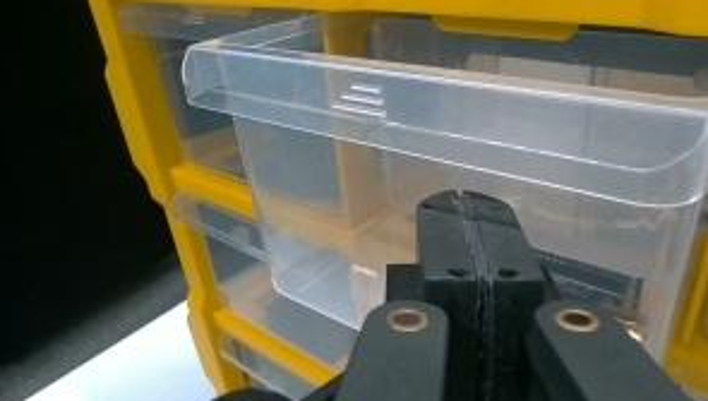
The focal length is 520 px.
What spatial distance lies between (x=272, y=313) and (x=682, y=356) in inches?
8.18

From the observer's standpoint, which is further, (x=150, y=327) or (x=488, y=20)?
(x=150, y=327)

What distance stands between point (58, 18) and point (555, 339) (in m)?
1.304

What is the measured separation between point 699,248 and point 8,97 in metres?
1.280

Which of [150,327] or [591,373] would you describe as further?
[150,327]

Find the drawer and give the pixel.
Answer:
[445, 121]

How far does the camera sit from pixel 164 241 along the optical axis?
151.2cm

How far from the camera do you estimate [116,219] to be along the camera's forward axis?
1381 mm

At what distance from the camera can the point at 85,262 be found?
1.353 meters

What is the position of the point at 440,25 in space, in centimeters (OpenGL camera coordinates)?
(2.5, 4.9, -14.5)

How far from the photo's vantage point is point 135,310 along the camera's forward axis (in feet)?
4.886

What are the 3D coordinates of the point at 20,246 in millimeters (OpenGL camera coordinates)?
(-724, -100, -1227)

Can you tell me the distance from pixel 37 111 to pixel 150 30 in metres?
1.110

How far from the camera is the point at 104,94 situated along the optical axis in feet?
4.126

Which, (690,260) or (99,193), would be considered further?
(99,193)

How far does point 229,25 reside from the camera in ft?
0.624

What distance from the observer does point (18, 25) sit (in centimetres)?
109.2

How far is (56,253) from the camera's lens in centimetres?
129.2
